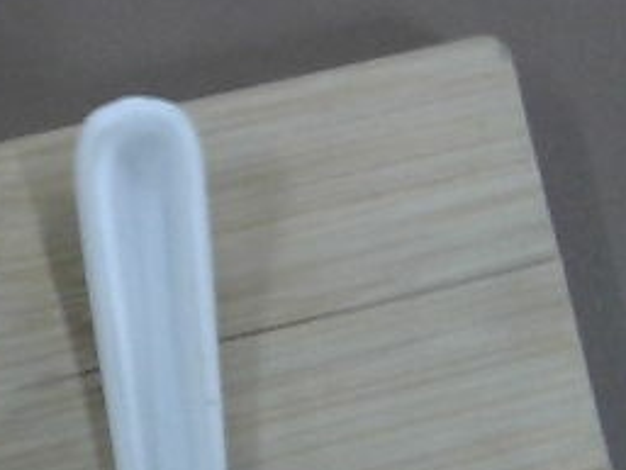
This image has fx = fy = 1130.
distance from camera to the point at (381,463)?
16.3 cm
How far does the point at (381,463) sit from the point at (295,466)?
1.2 cm
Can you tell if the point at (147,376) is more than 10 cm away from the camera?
yes
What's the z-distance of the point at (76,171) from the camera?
14.9 cm
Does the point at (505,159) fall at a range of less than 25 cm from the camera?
yes
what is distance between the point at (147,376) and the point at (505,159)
6.0 cm
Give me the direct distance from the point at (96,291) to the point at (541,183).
6.6 cm
